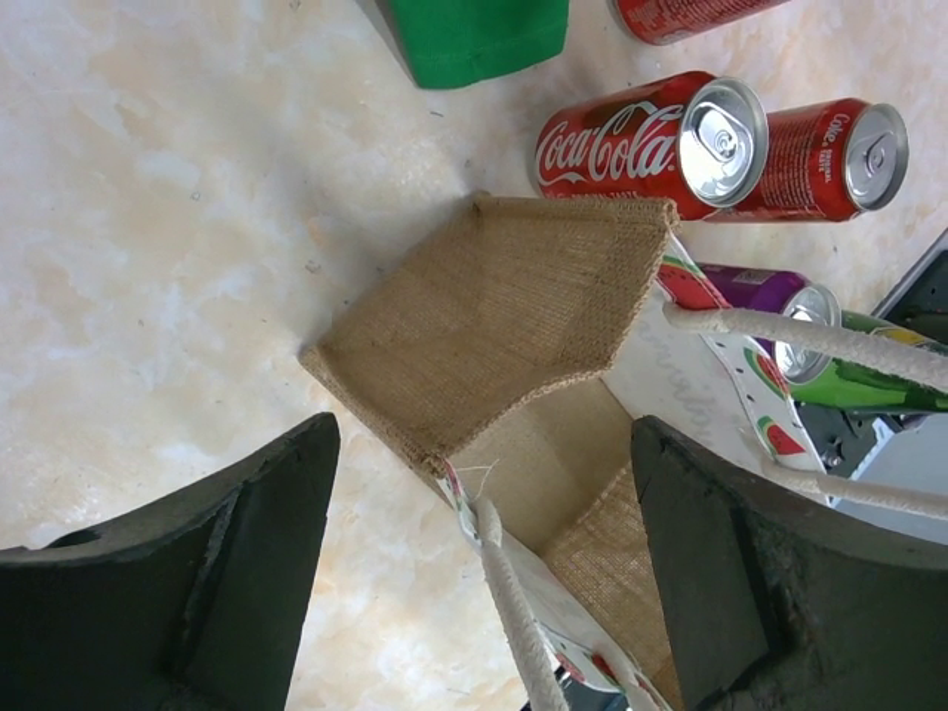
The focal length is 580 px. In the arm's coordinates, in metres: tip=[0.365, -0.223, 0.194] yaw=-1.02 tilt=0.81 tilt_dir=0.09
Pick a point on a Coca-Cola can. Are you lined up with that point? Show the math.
Coca-Cola can: pixel (683, 137)
Where the gripper would land, going straight down: (375, 359)
Gap right in the picture: about 0.121 m
Gap up in the picture: about 0.094 m
Picture right, in the arm's axes = (cos(yaw), sin(yaw)) = (cos(-1.02), sin(-1.02)) = (0.523, -0.852)
Picture up, in the arm's axes = (-sin(yaw), cos(yaw)) = (0.852, 0.523)
Move = gap right * picture right + gap up * picture up = 0.121 * (0.523, -0.852) + 0.094 * (0.852, 0.523) = (0.143, -0.054) m
Target = tip + move = (0.365, -0.223) + (0.143, -0.054) = (0.508, -0.277) m
Length of the move = sqrt(0.143^2 + (-0.054)^2) = 0.153 m
Lined up (within 0.02 m)? 0.153 >= 0.02, so no
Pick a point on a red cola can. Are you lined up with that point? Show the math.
Red cola can: pixel (837, 162)
Where the gripper would land, going straight down: (375, 359)
Gap right in the picture: about 0.230 m
Gap up in the picture: about 0.091 m
Picture right, in the arm's axes = (cos(yaw), sin(yaw)) = (cos(-1.02), sin(-1.02)) = (0.523, -0.852)
Picture up, in the arm's axes = (-sin(yaw), cos(yaw)) = (0.852, 0.523)
Move = gap right * picture right + gap up * picture up = 0.230 * (0.523, -0.852) + 0.091 * (0.852, 0.523) = (0.198, -0.148) m
Target = tip + move = (0.365, -0.223) + (0.198, -0.148) = (0.563, -0.371) m
Length of the move = sqrt(0.198^2 + (-0.148)^2) = 0.247 m
Lined up (within 0.02 m)? 0.247 >= 0.02, so no
